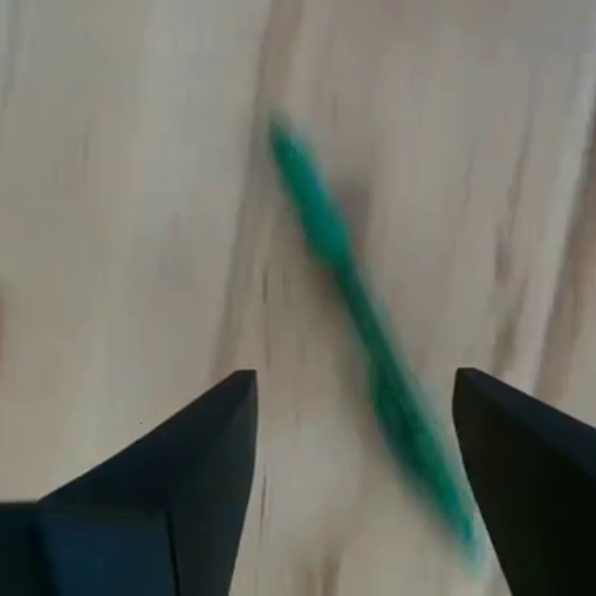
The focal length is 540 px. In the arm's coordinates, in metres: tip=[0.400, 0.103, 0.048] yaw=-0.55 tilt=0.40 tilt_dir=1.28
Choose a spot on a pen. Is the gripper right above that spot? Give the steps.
Pen: pixel (396, 399)
Where the gripper would land: (366, 366)
Error right in the image ≈ 0.009 m
Error up in the image ≈ -0.010 m
Image right, in the arm's axes = (cos(yaw), sin(yaw)) = (cos(-0.55), sin(-0.55)) = (0.853, -0.523)
Image up, in the arm's axes = (-sin(yaw), cos(yaw)) = (0.523, 0.853)
Move = error right · image right + error up · image up = 0.009 · (0.853, -0.523) + (-0.010) · (0.523, 0.853) = (0.002, -0.013) m
Goal = tip + move = (0.400, 0.103) + (0.002, -0.013) = (0.402, 0.090) m
Distance to move = √(0.002² + (-0.013)²) = 0.013 m
Lined up (within 0.02 m)? 0.013 < 0.02, so yes
